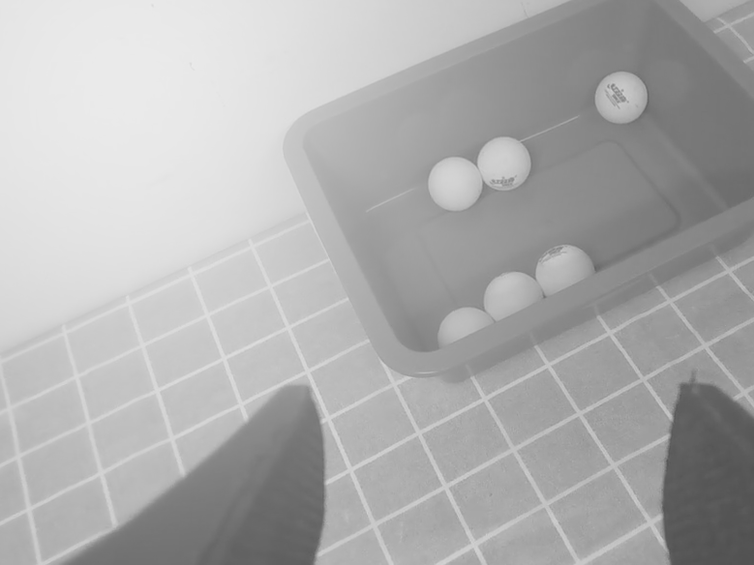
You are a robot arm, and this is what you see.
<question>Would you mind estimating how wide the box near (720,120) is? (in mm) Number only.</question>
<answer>309</answer>
